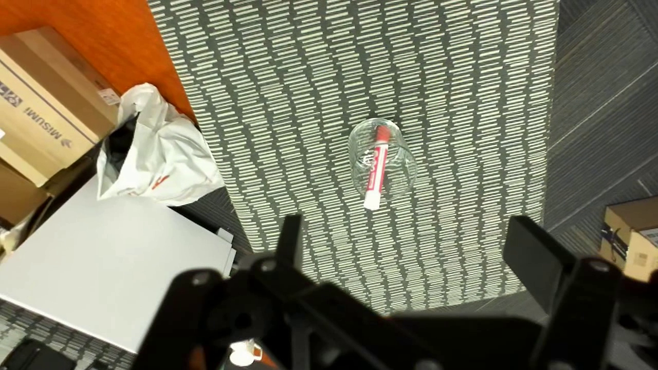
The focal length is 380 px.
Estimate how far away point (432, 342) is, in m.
0.086
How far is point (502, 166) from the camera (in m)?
0.561
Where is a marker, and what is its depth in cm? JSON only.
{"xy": [378, 163], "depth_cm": 48.8}
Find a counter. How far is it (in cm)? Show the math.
Pixel: (463, 103)
Edge pixels: (215, 156), (545, 156)
Size in pixels = 545 − 215 = 330 px
Physical size ≈ 48.0 cm
Depth = focal length × physical size / size in pixels = 380 × 48.0 / 330 = 55.3 cm
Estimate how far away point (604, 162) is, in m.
1.260
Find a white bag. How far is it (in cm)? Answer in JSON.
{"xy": [169, 159], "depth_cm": 96.4}
